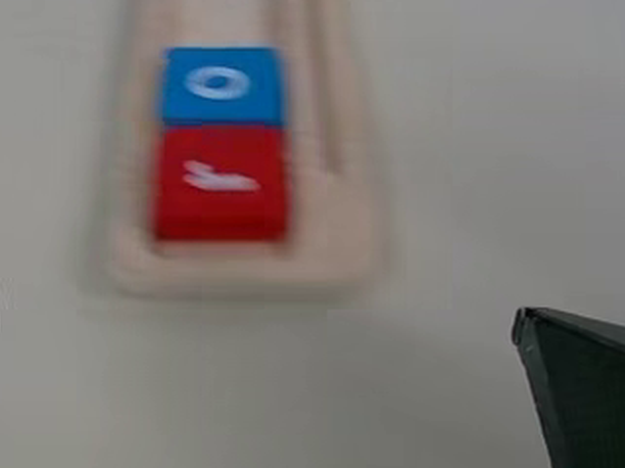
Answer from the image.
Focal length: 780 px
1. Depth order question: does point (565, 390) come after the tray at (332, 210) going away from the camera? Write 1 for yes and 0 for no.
0
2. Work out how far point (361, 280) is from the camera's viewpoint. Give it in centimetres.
18.1 centimetres.
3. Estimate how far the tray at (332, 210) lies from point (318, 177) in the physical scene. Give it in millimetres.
12 millimetres.
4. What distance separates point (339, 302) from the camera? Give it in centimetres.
17.8 centimetres.
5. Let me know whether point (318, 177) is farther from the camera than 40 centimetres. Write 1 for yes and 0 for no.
0
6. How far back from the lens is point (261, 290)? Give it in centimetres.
17.8 centimetres.
